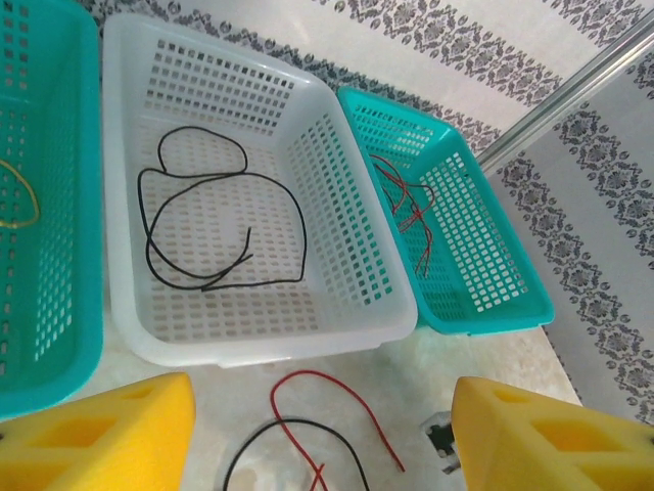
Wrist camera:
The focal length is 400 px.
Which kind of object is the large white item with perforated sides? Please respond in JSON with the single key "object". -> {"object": "basket"}
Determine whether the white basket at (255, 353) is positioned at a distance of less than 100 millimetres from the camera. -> No
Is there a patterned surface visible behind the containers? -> Yes, a surface with a dark ornamental pattern is visible behind the containers.
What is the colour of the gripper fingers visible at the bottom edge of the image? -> The gripper fingers are yellow.
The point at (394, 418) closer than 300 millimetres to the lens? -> No
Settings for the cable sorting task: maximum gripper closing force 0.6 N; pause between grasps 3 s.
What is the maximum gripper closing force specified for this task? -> The maximum gripper closing force is specified as 0.6 N.
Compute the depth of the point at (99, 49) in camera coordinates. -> About 346 millimetres
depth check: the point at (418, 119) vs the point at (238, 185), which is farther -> The point at (418, 119)
